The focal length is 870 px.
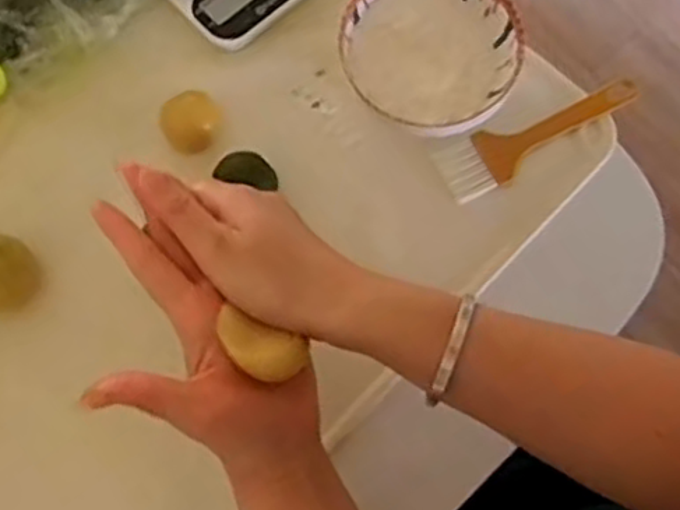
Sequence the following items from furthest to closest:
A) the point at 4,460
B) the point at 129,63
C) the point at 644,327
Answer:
1. the point at 644,327
2. the point at 129,63
3. the point at 4,460

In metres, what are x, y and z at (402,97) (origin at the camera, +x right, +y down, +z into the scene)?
(0.040, -0.101, 0.555)

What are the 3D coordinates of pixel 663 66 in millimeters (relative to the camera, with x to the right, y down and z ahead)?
(548, -319, 1437)

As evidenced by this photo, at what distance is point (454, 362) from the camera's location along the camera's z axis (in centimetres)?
43.1

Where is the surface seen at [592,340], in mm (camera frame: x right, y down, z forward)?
(125, 42, 425)

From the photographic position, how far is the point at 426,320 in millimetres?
427

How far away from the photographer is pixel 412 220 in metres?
0.576

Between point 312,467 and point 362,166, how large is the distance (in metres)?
0.213

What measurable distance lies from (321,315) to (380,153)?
7.09 inches

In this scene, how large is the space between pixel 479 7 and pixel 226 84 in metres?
0.179

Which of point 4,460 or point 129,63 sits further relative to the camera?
point 129,63

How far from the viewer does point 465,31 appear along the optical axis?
572 mm

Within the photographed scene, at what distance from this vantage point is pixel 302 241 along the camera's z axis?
44.7 cm

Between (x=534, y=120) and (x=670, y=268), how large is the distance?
833 millimetres

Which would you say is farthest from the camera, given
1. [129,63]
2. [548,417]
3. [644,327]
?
[644,327]

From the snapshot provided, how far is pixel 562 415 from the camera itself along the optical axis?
1.385 ft

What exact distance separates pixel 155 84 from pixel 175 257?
0.605ft

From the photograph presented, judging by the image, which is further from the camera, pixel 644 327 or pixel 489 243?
pixel 644 327

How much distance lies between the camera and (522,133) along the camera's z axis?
0.585 meters

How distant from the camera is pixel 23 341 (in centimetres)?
56.5

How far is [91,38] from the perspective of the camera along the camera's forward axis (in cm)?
59.4

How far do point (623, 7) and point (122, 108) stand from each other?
3.695 ft

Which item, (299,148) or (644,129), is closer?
(299,148)
